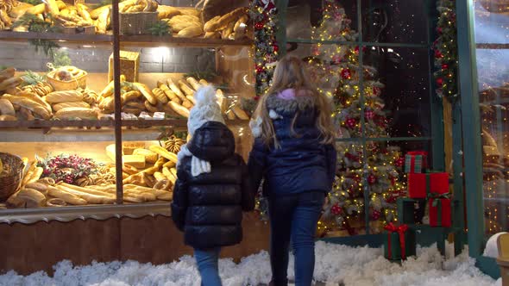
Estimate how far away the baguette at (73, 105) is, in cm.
538.3
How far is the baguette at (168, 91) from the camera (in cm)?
567.6
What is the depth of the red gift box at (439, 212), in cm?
517.6
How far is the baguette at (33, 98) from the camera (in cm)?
527.0
